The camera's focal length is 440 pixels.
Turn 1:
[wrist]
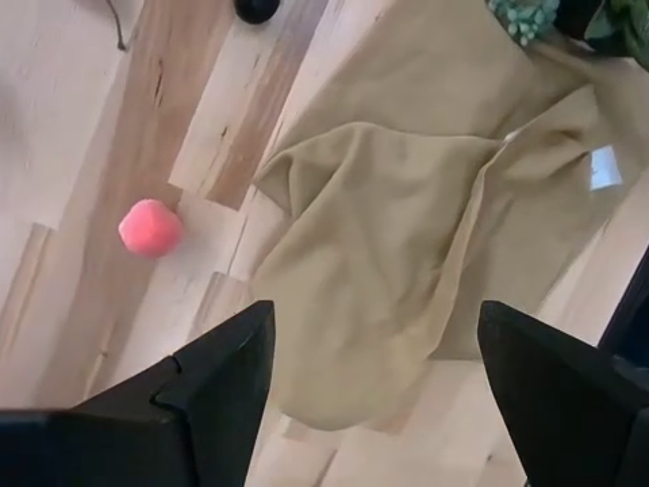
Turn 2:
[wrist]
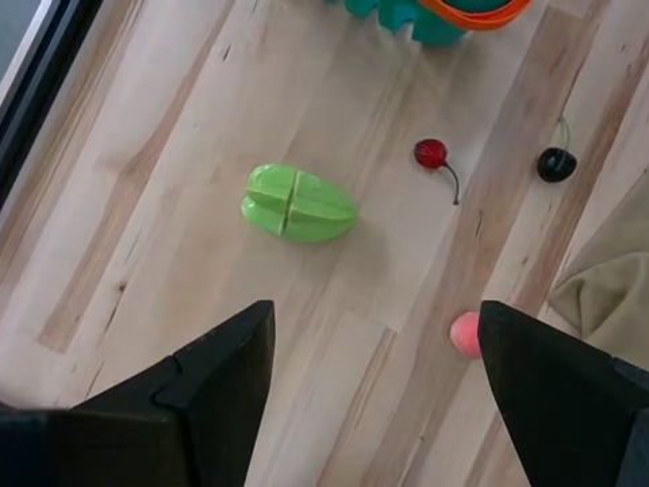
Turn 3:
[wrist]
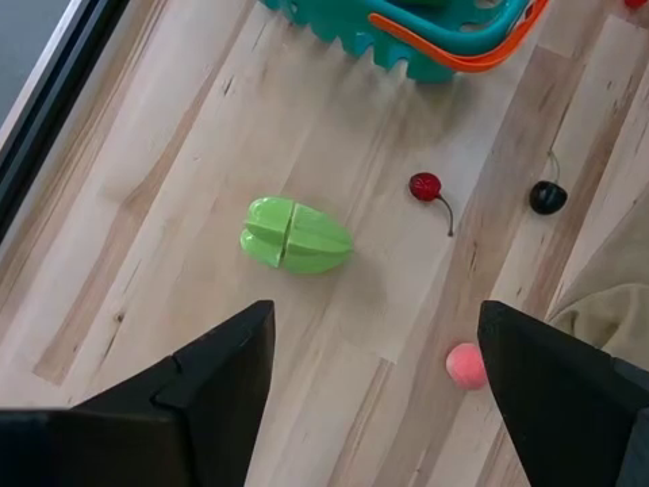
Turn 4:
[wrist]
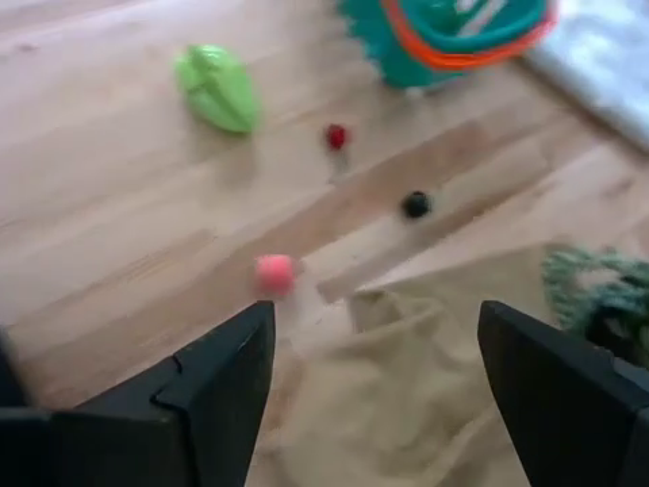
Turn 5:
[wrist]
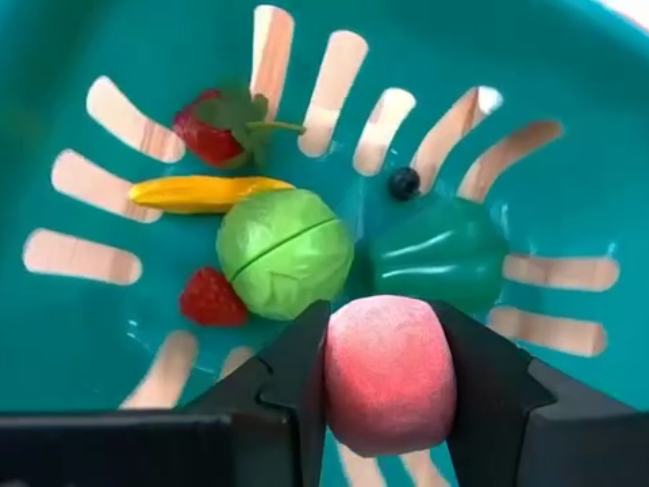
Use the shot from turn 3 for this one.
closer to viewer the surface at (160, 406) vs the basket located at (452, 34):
The surface at (160, 406)
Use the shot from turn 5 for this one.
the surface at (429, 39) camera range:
13.8 centimeters
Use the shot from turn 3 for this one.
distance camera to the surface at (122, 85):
35.9 centimeters
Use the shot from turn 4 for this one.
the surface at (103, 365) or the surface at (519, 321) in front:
The surface at (519, 321)
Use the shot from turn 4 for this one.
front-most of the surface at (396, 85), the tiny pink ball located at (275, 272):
The tiny pink ball located at (275, 272)
